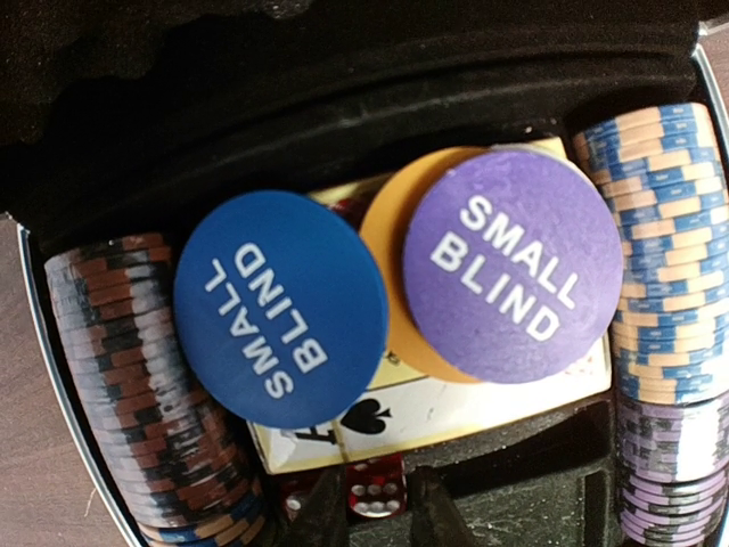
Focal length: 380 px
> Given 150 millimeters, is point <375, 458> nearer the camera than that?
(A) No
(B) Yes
(B) Yes
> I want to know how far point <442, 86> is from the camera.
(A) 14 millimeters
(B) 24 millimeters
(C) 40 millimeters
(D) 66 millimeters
(D) 66 millimeters
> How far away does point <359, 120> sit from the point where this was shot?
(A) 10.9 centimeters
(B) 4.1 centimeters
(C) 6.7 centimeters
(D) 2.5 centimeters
(C) 6.7 centimeters
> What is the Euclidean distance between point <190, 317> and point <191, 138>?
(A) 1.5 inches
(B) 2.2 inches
(A) 1.5 inches
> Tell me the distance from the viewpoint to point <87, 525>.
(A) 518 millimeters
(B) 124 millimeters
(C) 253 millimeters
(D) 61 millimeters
(B) 124 millimeters
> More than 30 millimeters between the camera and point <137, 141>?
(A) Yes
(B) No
(A) Yes
